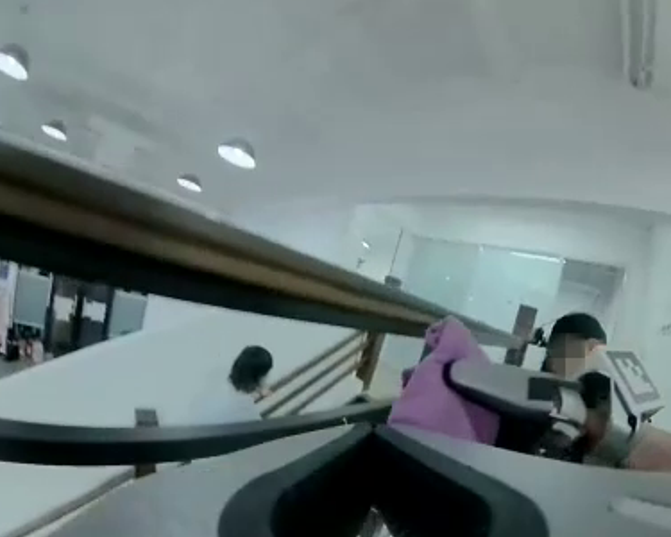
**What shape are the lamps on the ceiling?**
They are round and dome-shaped.

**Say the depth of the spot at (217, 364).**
1.7 m

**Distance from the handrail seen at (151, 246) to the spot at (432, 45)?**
3.2 m

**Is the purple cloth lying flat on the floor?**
No, it is bunched up against a dark and grey device, above the floor.

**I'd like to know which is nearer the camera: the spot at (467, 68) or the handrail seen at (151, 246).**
The handrail seen at (151, 246)

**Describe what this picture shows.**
A tilted view of a bright white room shows long dark rails, a purple cloth by a grey and black device, two people with dark hair or headwear, and round lamps on the ceiling.

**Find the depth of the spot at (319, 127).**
4.2 m

